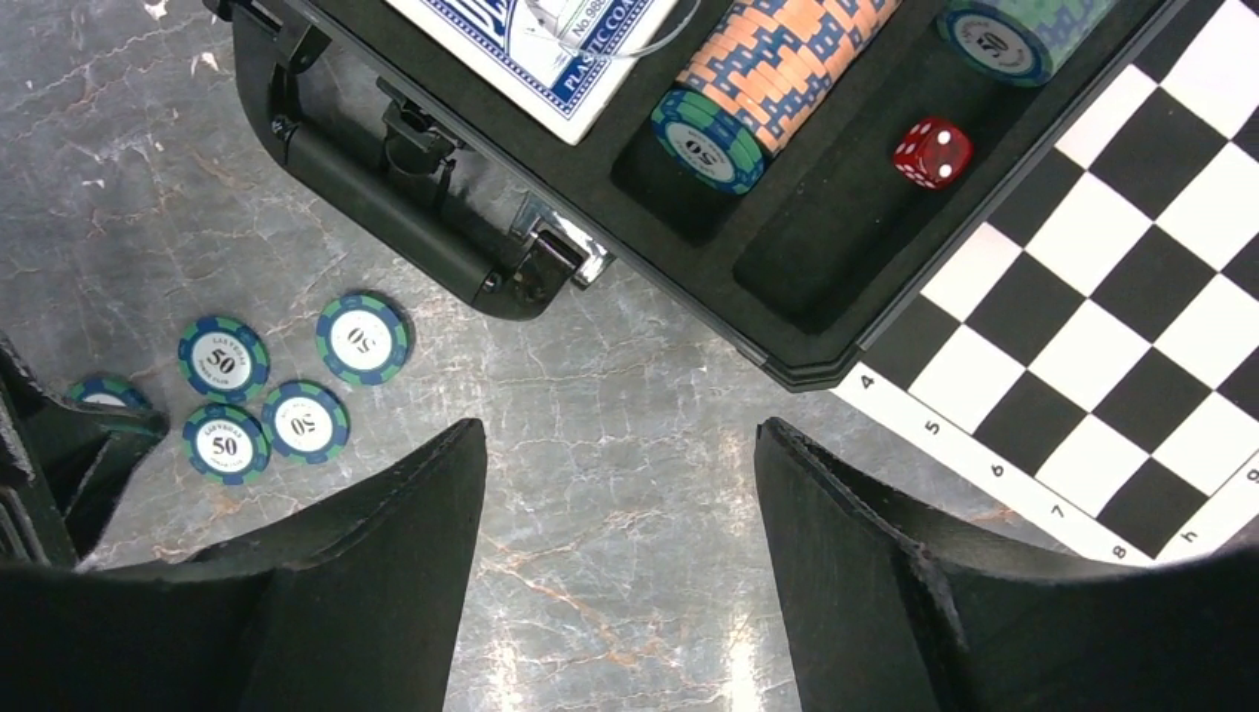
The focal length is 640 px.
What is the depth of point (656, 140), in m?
0.224
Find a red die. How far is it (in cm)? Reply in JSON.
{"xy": [933, 152], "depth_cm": 21.0}
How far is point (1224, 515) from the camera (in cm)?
29.3
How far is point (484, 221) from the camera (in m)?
0.267
